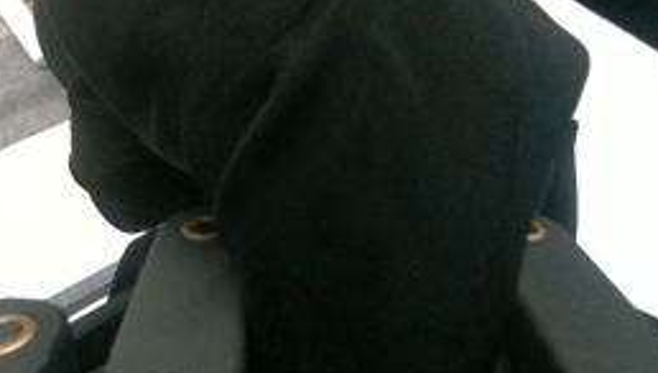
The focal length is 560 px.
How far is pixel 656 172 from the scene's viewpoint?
0.525 metres

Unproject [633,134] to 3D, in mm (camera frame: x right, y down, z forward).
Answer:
(295, -51, 555)

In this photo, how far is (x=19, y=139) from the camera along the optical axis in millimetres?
1279

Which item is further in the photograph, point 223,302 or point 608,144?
point 608,144

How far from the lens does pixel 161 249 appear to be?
80 millimetres

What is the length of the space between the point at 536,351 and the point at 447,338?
10 mm

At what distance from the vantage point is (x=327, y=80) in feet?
0.217

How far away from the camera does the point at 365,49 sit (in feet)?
0.219

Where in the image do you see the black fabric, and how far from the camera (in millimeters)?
[355, 187], 66 millimeters

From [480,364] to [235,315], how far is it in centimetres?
3.0

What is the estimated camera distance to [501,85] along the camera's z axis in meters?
0.070

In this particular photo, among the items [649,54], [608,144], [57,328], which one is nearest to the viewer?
[57,328]

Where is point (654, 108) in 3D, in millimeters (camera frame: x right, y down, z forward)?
(330, -79, 583)

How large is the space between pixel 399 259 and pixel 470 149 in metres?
0.016

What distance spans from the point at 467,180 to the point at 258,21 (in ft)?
0.107

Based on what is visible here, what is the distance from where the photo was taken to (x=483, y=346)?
0.068 meters

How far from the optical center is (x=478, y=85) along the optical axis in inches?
2.74

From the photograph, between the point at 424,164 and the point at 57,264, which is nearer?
the point at 424,164
